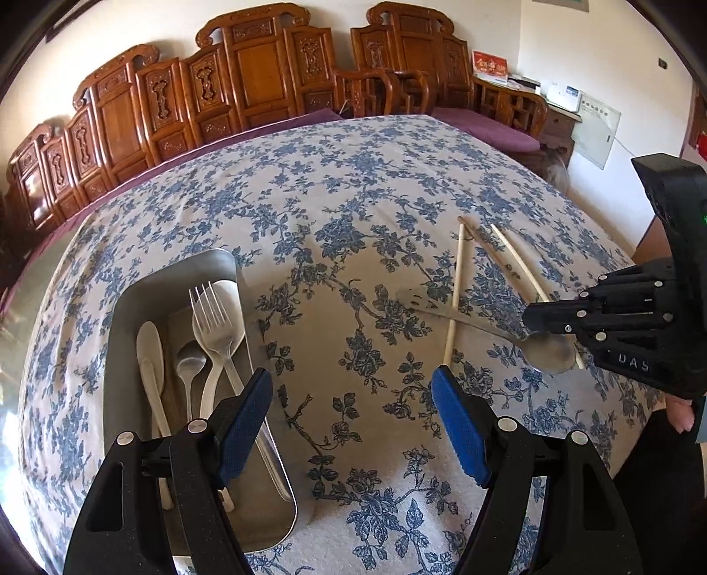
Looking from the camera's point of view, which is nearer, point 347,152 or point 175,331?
point 175,331

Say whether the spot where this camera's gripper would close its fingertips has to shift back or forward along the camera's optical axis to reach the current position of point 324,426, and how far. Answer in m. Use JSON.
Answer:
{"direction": "forward", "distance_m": 0.035}

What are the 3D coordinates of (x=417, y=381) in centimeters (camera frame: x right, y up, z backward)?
(4.6, -5.7, -18.3)

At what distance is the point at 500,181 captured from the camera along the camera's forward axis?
371 millimetres

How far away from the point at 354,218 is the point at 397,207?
0.06 m

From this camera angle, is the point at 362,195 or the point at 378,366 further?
the point at 362,195

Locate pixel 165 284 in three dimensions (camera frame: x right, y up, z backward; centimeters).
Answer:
(-16.3, 1.5, -19.5)

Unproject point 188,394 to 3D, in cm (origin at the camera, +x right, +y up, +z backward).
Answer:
(-12.0, -6.7, -16.2)

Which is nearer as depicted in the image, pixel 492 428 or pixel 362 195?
pixel 492 428

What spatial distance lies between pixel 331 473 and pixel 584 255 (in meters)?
0.38

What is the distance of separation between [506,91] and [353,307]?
4.881 ft

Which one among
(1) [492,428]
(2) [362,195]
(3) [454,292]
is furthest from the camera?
(2) [362,195]

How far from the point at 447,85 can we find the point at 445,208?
54.44 inches

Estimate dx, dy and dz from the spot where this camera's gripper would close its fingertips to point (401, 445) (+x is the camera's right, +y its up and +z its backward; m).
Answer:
(0.031, -0.058, -0.025)

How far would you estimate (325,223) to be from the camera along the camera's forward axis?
0.30 metres

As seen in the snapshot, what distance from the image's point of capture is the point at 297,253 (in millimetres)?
264

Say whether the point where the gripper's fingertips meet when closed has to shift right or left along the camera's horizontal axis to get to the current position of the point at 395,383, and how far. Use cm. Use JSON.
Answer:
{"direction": "right", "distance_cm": 3.0}

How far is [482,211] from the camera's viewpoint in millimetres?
310

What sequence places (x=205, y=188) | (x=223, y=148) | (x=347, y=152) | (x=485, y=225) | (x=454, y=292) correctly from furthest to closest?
(x=223, y=148)
(x=347, y=152)
(x=205, y=188)
(x=485, y=225)
(x=454, y=292)

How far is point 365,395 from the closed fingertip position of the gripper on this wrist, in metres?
0.06

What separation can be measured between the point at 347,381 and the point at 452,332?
3.62 inches

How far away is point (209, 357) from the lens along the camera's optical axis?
190mm

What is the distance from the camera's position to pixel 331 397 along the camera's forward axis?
178 mm

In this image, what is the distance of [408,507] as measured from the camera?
0.13 meters

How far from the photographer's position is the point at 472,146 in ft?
1.55

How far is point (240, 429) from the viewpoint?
3.00 inches

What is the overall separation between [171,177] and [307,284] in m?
0.49
